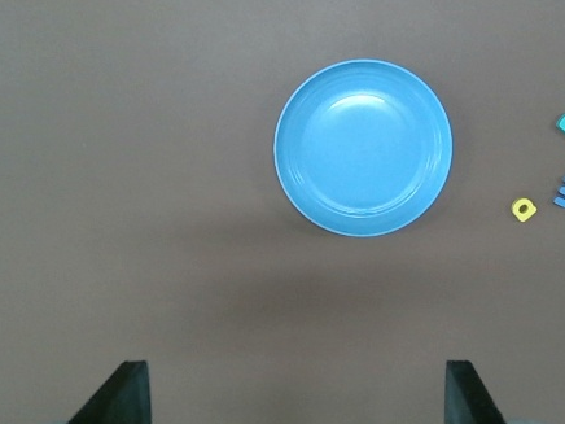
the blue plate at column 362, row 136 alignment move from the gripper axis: 0.05 m right, 0.08 m up
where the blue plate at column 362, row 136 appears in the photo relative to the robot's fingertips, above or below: above
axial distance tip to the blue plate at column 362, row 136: 0.42 m
